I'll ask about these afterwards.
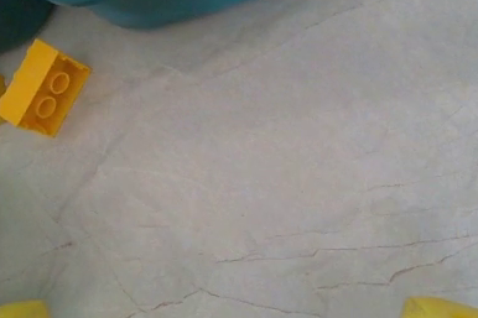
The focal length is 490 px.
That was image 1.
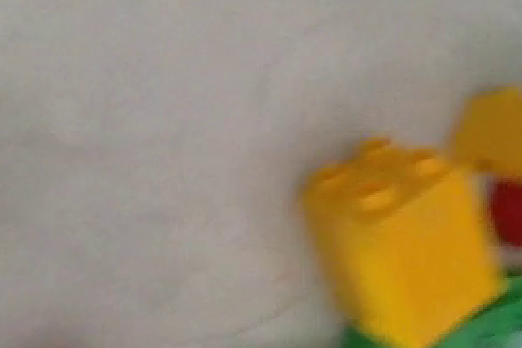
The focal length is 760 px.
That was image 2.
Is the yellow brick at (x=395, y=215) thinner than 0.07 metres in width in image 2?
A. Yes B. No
A
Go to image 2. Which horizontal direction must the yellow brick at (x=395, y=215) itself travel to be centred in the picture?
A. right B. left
B
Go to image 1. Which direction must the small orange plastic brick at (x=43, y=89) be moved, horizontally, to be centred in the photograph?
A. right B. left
A
